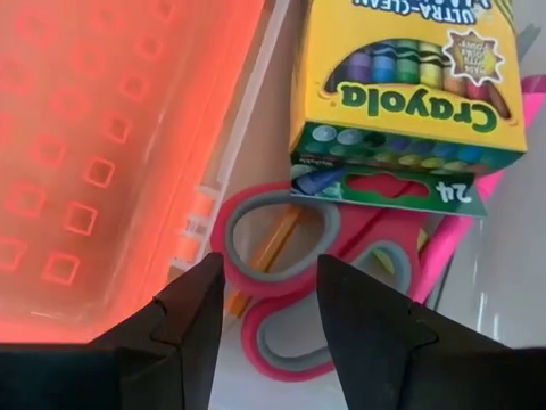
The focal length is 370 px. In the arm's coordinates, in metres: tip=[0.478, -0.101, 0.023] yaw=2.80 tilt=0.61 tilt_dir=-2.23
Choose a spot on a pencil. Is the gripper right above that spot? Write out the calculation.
Pencil: at (267, 246)
Where the gripper would land: (263, 275)
Error right in the image ≈ 0.005 m
Error up in the image ≈ 0.011 m
Image right, in the arm's axes = (cos(yaw), sin(yaw)) = (cos(2.80), sin(2.80)) = (-0.942, 0.335)
Image up, in the arm's axes = (-sin(yaw), cos(yaw)) = (-0.335, -0.942)
Move = error right * image right + error up * image up = 0.005 * (-0.942, 0.335) + 0.011 * (-0.335, -0.942) = (-0.008, -0.009) m
New position = tip + move = (0.478, -0.101) + (-0.008, -0.009) = (0.470, -0.110) m
Distance to move = sqrt((-0.008)^2 + (-0.009)^2) = 0.012 m
Lined up (within 0.02 m)? 0.012 < 0.02, so yes
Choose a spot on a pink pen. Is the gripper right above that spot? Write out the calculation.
Pink pen: at (436, 254)
Where the gripper would land: (263, 275)
Error right in the image ≈ 0.069 m
Error up in the image ≈ 0.009 m
Image right, in the arm's axes = (cos(yaw), sin(yaw)) = (cos(2.80), sin(2.80)) = (-0.942, 0.335)
Image up, in the arm's axes = (-sin(yaw), cos(yaw)) = (-0.335, -0.942)
Move = error right * image right + error up * image up = 0.069 * (-0.942, 0.335) + 0.009 * (-0.335, -0.942) = (-0.068, 0.015) m
New position = tip + move = (0.478, -0.101) + (-0.068, 0.015) = (0.410, -0.086) m
Distance to move = sqrt((-0.068)^2 + 0.015^2) = 0.070 m
Lined up (within 0.02 m)? 0.070 >= 0.02, so no
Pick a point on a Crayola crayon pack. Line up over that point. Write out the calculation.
Crayola crayon pack: at (411, 92)
Where the gripper would land: (263, 275)
Error right in the image ≈ 0.042 m
Error up in the image ≈ 0.057 m
Image right, in the arm's axes = (cos(yaw), sin(yaw)) = (cos(2.80), sin(2.80)) = (-0.942, 0.335)
Image up, in the arm's axes = (-sin(yaw), cos(yaw)) = (-0.335, -0.942)
Move = error right * image right + error up * image up = 0.042 * (-0.942, 0.335) + 0.057 * (-0.335, -0.942) = (-0.059, -0.040) m
New position = tip + move = (0.478, -0.101) + (-0.059, -0.040) = (0.419, -0.141) m
Distance to move = sqrt((-0.059)^2 + (-0.040)^2) = 0.071 m
Lined up already (within 0.02 m)? 0.071 >= 0.02, so no
